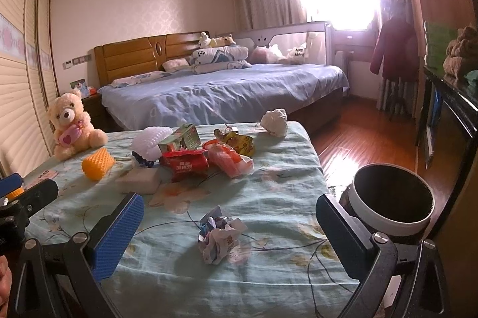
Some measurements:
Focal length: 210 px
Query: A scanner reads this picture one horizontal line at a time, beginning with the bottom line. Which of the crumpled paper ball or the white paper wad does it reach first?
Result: The crumpled paper ball.
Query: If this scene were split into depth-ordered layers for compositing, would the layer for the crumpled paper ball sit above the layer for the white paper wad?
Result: Yes.
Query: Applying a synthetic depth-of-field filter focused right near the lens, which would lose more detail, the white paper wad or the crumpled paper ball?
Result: The white paper wad.
